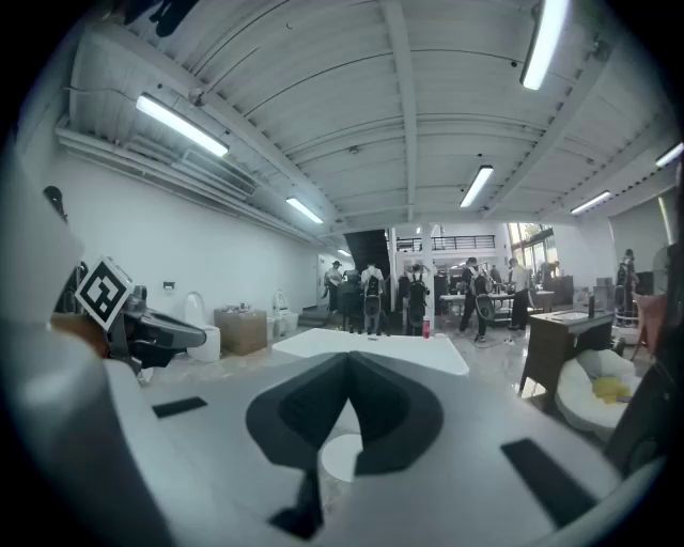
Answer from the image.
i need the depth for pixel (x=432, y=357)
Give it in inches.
39 inches
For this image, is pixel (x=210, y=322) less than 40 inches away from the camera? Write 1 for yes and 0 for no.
0
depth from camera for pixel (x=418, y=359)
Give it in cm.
99 centimetres
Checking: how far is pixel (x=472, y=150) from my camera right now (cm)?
155 centimetres
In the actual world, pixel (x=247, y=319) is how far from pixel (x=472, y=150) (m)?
4.08 metres
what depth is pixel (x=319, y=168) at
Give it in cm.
221 centimetres
